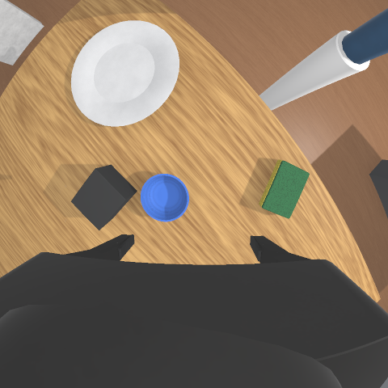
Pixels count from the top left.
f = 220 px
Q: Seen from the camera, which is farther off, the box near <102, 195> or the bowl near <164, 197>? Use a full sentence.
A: Depth comparison of the box near <102, 195> and the bowl near <164, 197>: the farther is the bowl.
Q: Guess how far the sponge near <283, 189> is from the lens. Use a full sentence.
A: The camera sees the sponge near <283, 189> at a depth of 13.7 in.
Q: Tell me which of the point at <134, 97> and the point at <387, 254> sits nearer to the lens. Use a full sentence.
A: In the depth comparison of the point at <134, 97> and the point at <387, 254>, the closer one is the point at <134, 97>.
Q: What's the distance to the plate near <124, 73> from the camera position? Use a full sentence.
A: From the lens, the plate near <124, 73> is about 13.3 in away.
